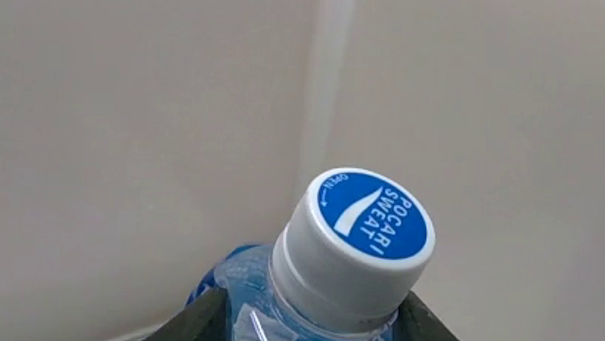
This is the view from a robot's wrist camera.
- How far are you from the blue-labelled bottle? Measure from the fingertips. Give it in millimetres. No need to be exact.
- 20 mm
- How far off is the blue label @ (365, 210) from the hand's fingertips? Give it in millimetres. No need to be exact.
- 34 mm
